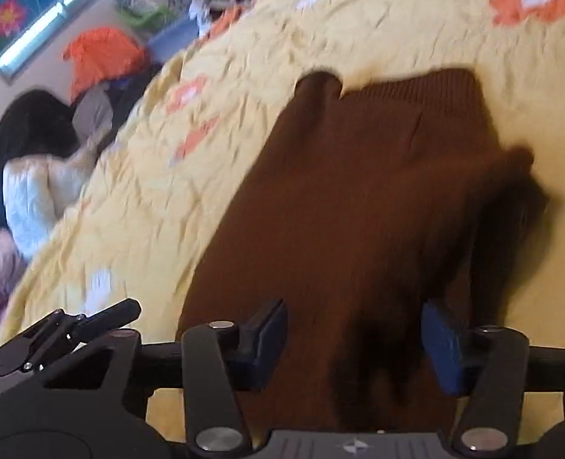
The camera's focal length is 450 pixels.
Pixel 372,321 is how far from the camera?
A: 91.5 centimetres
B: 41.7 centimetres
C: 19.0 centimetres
C
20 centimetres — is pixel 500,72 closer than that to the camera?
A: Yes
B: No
B
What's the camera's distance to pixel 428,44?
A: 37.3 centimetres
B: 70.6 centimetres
A
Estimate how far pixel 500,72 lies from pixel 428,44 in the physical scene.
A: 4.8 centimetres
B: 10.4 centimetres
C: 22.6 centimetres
B
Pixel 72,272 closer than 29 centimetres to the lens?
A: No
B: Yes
A
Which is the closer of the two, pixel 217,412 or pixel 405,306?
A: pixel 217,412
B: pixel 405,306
A
